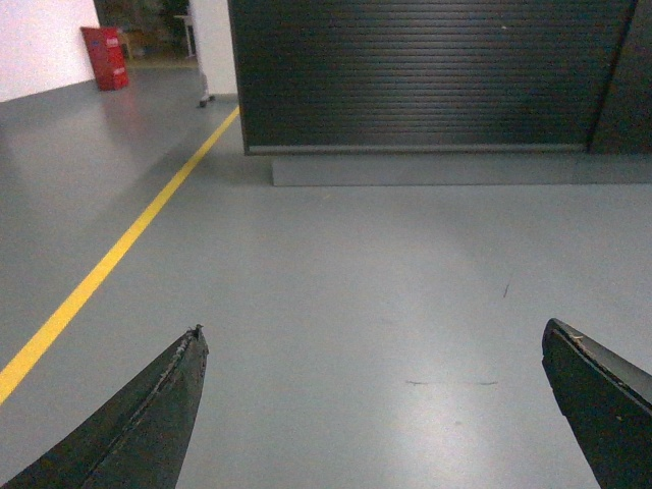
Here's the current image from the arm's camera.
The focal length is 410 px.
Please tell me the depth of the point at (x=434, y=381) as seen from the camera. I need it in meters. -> Approximately 0.83 m.
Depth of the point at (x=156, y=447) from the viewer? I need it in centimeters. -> Around 8 cm.
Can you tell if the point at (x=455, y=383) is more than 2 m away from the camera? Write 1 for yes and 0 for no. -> 0
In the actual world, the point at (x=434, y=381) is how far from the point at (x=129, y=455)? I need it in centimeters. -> Around 83 cm.
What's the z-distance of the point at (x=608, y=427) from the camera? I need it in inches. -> Roughly 3 in.
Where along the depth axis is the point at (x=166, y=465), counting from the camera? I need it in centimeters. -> Its depth is about 8 cm.
